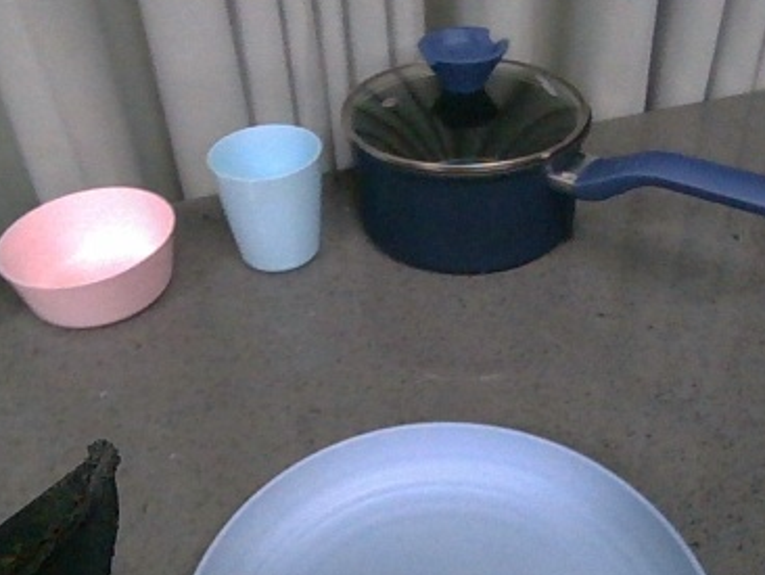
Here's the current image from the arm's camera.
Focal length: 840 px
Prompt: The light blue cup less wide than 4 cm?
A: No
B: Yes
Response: A

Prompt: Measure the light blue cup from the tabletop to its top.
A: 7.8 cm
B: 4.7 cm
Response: A

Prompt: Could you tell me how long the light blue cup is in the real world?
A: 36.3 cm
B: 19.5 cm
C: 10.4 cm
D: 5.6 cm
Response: C

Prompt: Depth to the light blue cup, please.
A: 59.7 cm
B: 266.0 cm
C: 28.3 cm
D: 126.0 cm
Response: A

